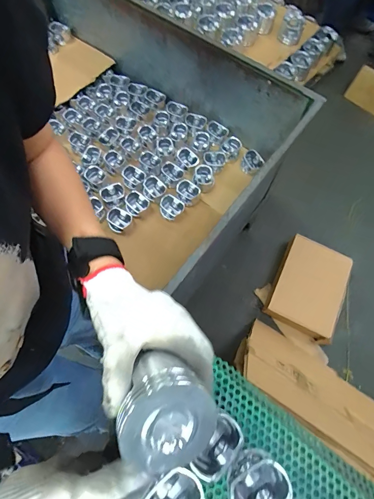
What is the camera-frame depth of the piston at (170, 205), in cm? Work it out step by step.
Edges: (161, 198), (178, 215)
Actual span across the view ≈ 7.8 cm
Apparent span = √((178 - 161)² + (215 - 198)²) = 24 px
Focal length ≈ 310 px
Depth = focal length × actual span / apparent span = 310 × 7.8 / 24 = 100.8 cm
